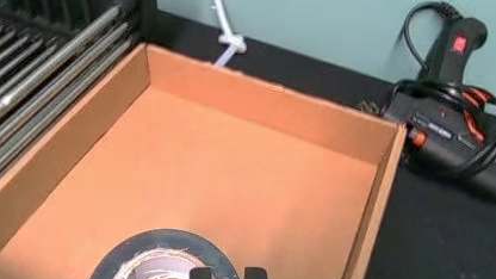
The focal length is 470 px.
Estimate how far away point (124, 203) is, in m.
0.305
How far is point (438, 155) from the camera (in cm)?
30.3
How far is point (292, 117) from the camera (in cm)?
33.7
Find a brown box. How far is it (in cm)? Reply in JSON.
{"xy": [180, 143], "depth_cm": 34.2}
